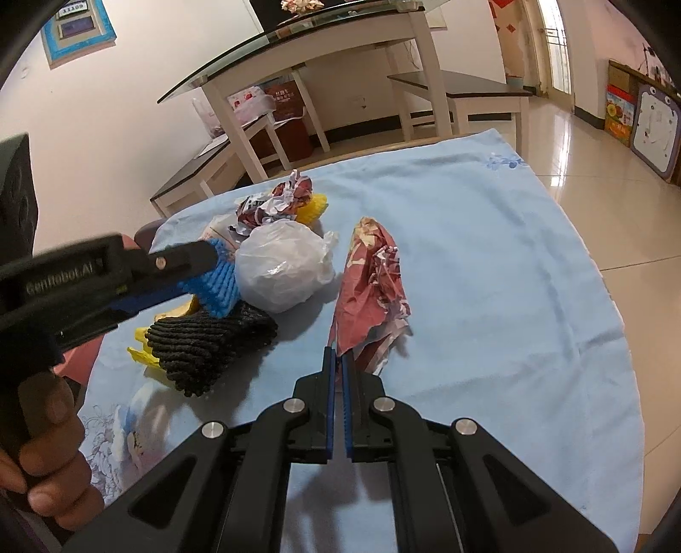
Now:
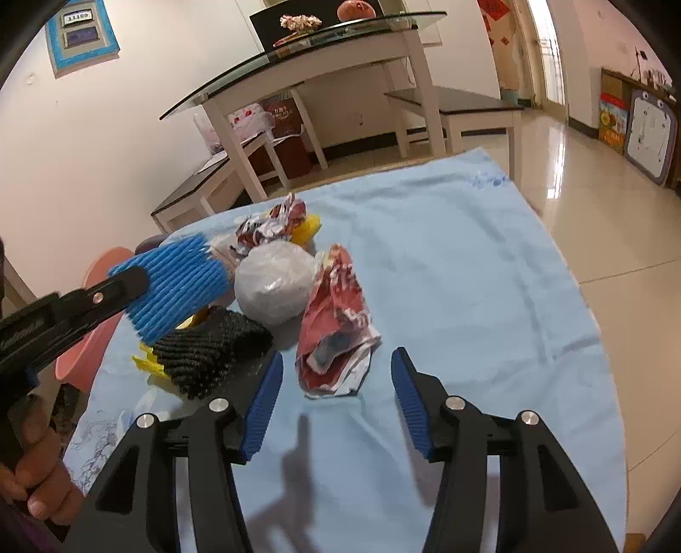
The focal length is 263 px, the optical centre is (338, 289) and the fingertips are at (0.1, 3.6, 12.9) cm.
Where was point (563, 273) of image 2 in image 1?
[585, 262]
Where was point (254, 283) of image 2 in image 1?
[256, 267]
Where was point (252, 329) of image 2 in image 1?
[255, 318]
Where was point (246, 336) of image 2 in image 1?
[248, 326]
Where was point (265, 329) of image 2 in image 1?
[269, 317]
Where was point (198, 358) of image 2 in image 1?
[195, 351]
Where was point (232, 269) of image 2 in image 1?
[232, 252]
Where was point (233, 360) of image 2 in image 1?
[232, 353]
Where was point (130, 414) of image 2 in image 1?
[126, 409]
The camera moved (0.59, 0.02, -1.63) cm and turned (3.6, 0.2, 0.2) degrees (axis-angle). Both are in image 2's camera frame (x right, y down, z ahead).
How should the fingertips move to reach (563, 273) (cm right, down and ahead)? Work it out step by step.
Match in image 1: (585, 262)
Lens distortion: too large to triangulate
Estimated depth: about 13.1 cm
Right of the camera: about 15.5 cm
Down from the camera: about -1.1 cm
Offset = (right, down, depth) - fingertips = (15.5, -1.1, 13.1) - (0.1, 3.6, 12.9) = (15.4, -4.7, 0.2) cm
Would the fingertips close on that exact spot? no
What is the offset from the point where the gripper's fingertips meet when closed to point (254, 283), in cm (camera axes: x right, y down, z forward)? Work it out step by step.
Match in image 1: (256, 267)
Lens distortion: small
Corrected for the turn = (256, 267) rotated by (-3.6, -0.2, -0.2) degrees = (255, 284)
Parallax in x = 255 - 254 = 1 px, too small to triangulate
Estimated depth: about 16.7 cm
Right of the camera: about -5.6 cm
Down from the camera: about -0.4 cm
Offset = (right, down, depth) - fingertips = (-5.6, -0.4, 16.7) - (0.1, 3.6, 12.9) = (-5.7, -4.0, 3.8) cm
Would the fingertips close on that exact spot? no
